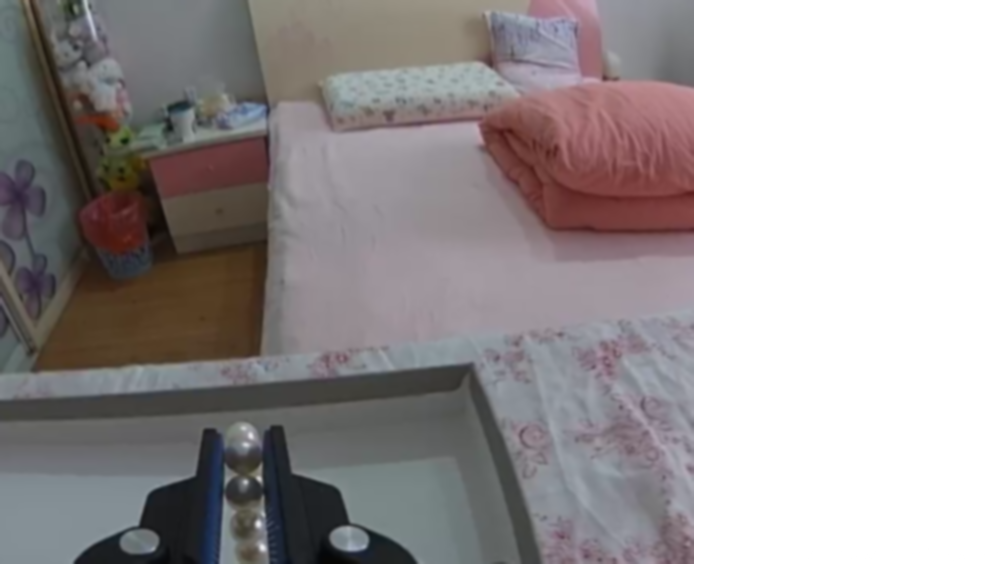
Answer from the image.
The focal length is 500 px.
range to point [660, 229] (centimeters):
94.5
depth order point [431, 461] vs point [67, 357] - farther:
point [67, 357]
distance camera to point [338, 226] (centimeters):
106.4
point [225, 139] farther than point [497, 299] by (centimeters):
87.2
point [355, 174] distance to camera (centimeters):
128.2
